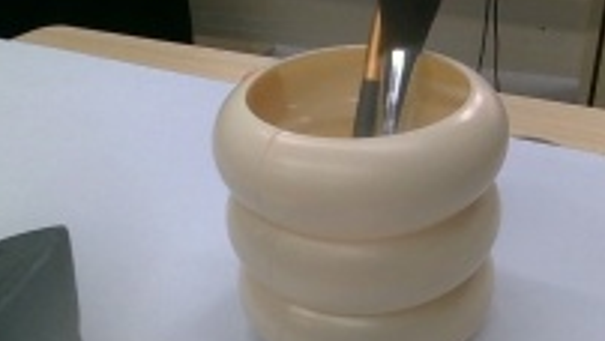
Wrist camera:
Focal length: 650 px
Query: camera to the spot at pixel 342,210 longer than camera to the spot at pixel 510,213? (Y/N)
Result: N
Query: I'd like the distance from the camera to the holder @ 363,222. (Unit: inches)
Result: 7.7 in
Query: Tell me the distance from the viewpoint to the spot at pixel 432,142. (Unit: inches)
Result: 7.6 in
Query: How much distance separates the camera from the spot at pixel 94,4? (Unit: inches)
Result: 48.8 in
